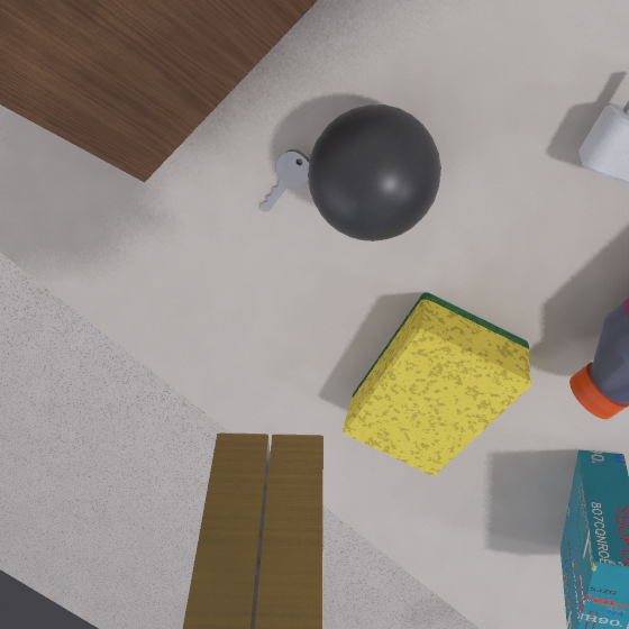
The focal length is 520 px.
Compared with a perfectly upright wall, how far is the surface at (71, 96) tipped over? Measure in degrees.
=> 62
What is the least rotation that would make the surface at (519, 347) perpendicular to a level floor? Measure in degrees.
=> 2
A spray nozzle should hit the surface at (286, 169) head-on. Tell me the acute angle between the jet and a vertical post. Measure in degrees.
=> 0
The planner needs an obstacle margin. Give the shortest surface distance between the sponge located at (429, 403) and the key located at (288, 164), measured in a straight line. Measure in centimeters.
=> 10
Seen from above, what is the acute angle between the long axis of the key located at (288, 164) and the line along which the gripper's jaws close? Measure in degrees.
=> 55
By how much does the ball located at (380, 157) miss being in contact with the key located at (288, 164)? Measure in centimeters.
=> 2
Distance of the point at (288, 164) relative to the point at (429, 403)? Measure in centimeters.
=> 17
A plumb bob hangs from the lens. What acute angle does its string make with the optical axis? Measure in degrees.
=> 41
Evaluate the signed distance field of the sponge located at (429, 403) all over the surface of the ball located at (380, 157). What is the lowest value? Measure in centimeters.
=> 6
